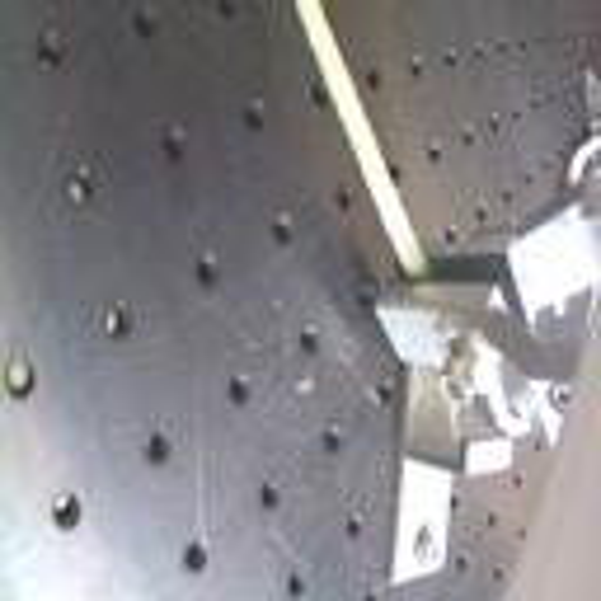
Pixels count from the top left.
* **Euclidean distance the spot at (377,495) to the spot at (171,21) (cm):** 11.9
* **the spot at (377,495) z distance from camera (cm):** 15.0
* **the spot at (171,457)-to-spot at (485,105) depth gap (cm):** 8.3
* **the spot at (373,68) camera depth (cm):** 15.2
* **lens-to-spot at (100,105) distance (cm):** 10.1
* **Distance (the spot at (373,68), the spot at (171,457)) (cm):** 10.8
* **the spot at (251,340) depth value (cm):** 12.4
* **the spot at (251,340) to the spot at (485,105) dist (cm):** 13.5
